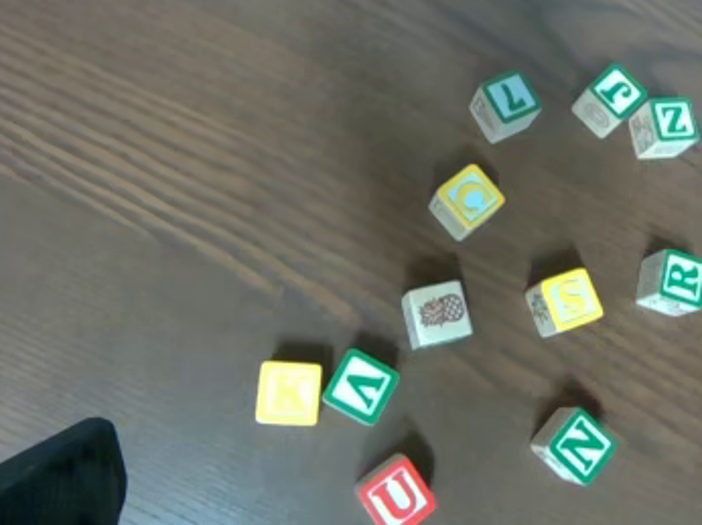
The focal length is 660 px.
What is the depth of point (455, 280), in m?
0.40
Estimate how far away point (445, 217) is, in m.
0.39
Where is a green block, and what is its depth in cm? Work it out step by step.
Location: (364, 384)
Opposite edges: (346, 415), (375, 362)
Size in the image = sqrt((375 - 346)^2 + (415 - 362)^2) = 60 px
True size: about 3.0 cm
Distance = focal length * true size / size in the image = 660 * 3.0 / 60 = 33.0 cm
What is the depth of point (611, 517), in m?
0.37
